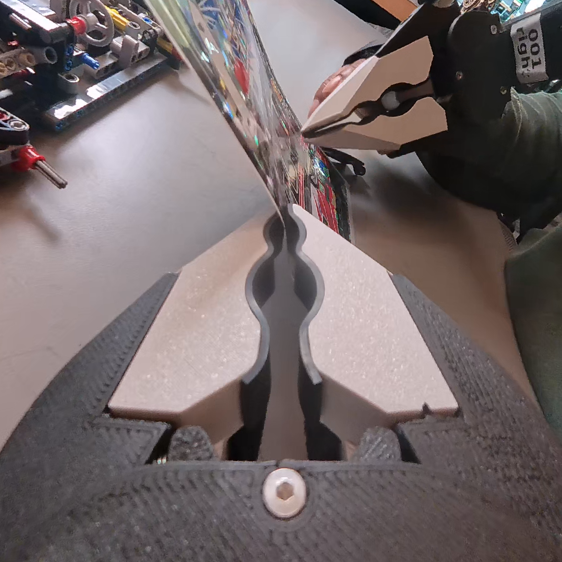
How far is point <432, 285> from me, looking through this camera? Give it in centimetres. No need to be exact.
28

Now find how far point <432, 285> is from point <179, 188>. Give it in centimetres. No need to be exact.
20

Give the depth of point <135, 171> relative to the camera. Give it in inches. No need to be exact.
8

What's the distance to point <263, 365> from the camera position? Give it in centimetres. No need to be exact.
8

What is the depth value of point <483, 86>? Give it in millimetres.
236

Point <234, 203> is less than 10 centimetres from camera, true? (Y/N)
N

